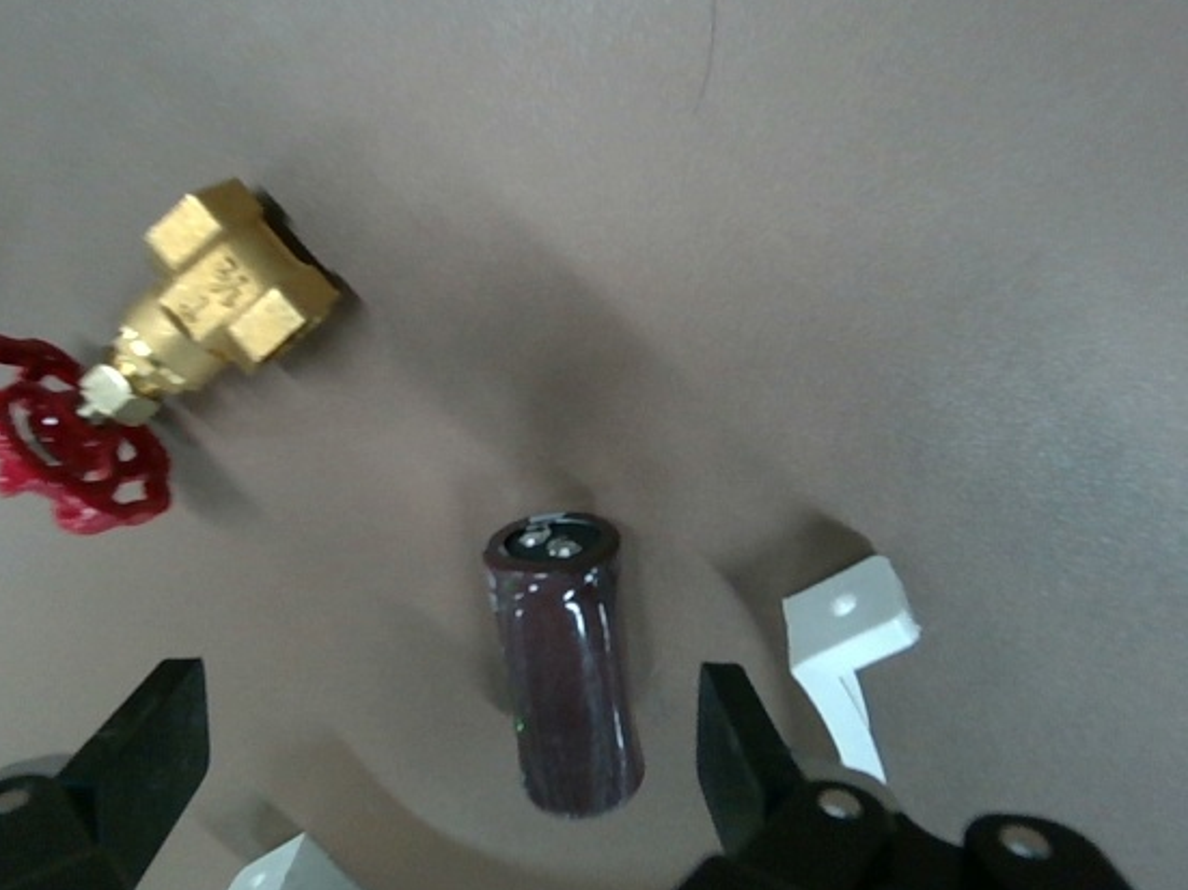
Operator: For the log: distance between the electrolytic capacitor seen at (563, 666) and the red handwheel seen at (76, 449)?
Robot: 11.2 centimeters.
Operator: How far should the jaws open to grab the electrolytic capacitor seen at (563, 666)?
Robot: 2.5 centimeters.
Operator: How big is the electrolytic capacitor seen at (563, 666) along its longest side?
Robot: 6.7 centimeters.
